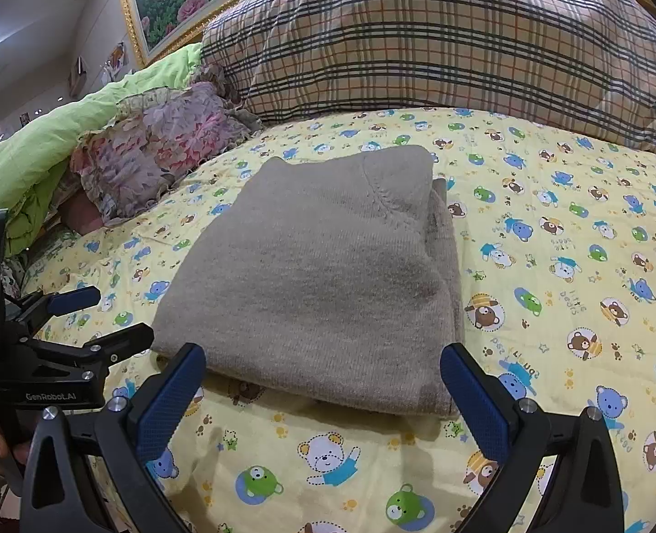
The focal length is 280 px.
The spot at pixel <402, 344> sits 15 cm from the camera.
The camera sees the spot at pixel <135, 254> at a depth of 36 cm.
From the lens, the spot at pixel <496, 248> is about 23 cm away.
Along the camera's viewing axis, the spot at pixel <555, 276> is 19 cm out.
